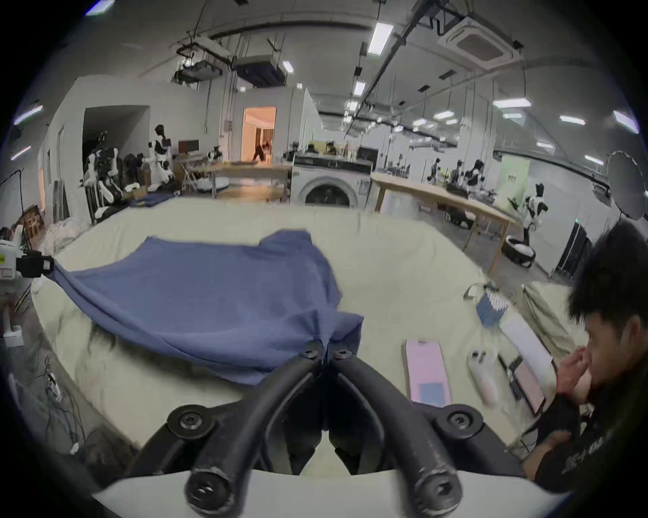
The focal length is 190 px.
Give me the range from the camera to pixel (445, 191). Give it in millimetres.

Looks like 1707 mm.

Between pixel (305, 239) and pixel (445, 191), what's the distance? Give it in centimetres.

That's roughly 188.0 cm.

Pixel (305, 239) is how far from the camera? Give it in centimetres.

Pixel (305, 239) sits about 58.3 cm away.

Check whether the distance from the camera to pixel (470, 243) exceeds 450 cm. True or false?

False

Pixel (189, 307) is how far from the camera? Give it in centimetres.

Somewhere near 31.9 cm.

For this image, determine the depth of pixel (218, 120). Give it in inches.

Around 167.4 in.

